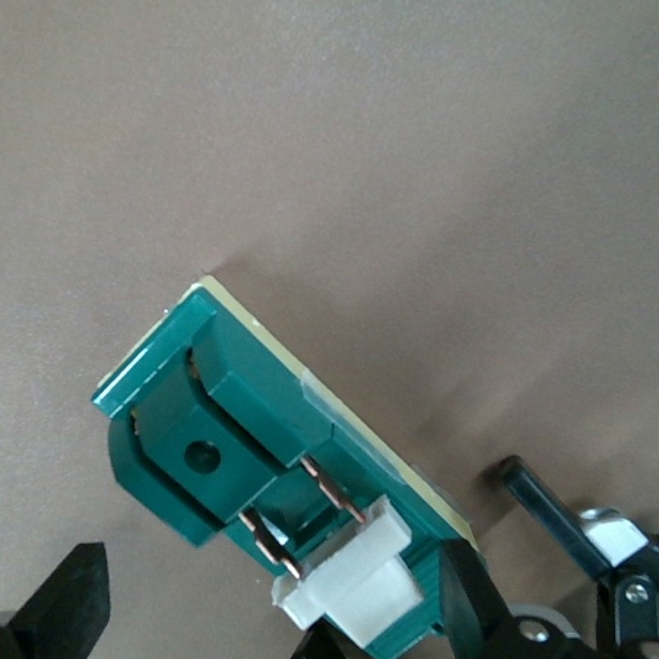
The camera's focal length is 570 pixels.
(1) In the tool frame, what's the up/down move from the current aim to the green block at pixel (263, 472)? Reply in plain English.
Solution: Seen from the wrist camera, the green block at pixel (263, 472) sits off the gripper axis vertically, at 1.3 inches up.
